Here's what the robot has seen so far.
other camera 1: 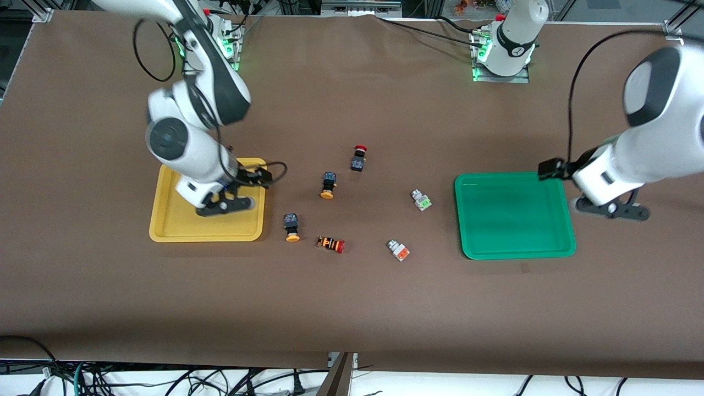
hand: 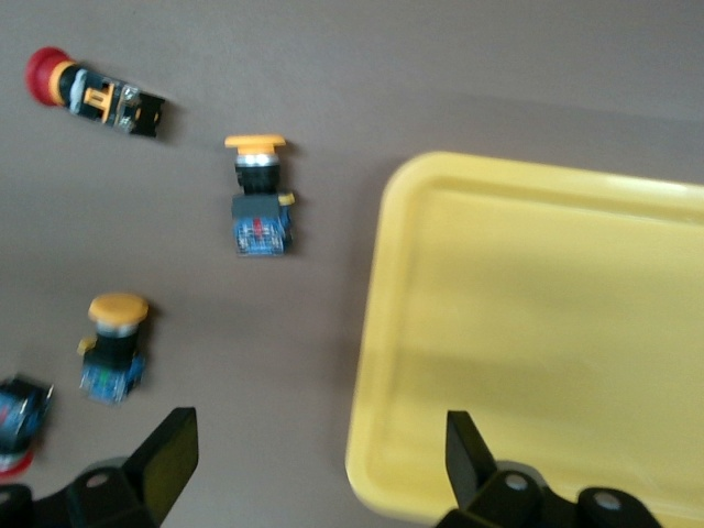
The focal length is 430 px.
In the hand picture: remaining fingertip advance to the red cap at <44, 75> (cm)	12.4
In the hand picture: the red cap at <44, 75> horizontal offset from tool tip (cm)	left 18.4
